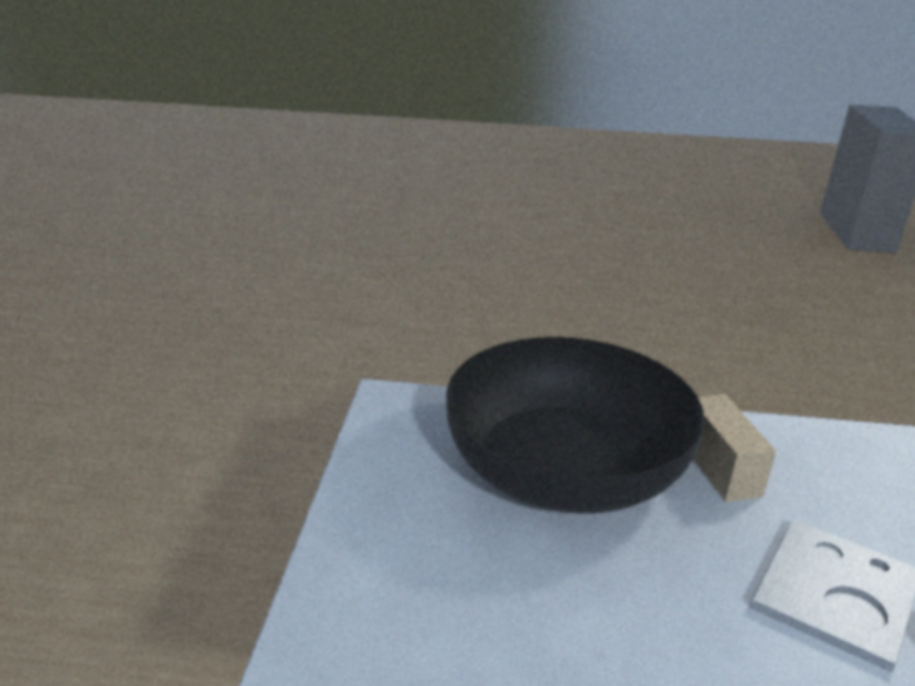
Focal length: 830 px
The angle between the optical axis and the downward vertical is 61°.
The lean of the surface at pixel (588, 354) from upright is 7°.
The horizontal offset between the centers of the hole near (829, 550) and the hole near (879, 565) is 4.1 cm.
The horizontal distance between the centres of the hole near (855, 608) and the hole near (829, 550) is 6.7 cm.
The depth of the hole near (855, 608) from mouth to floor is 0.5 cm.
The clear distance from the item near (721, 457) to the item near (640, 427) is 0.8 cm.
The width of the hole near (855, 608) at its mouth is 5.0 cm.
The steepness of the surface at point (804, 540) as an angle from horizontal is 0°.
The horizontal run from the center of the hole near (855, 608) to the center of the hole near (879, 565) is 6.6 cm.
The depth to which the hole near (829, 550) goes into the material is 0.4 cm.
